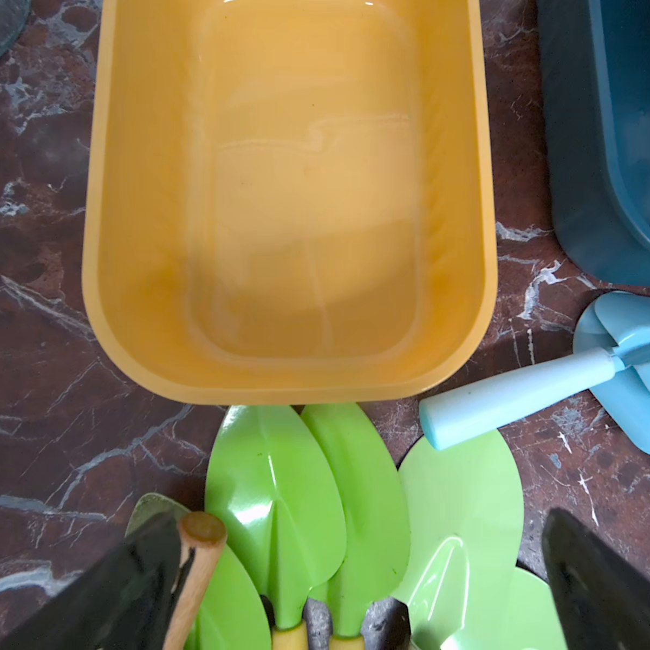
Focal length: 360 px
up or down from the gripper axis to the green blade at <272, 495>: down
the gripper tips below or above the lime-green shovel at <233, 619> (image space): above
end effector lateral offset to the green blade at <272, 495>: 4 centimetres to the left
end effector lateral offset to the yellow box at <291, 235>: 4 centimetres to the left
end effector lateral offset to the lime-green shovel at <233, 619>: 6 centimetres to the left
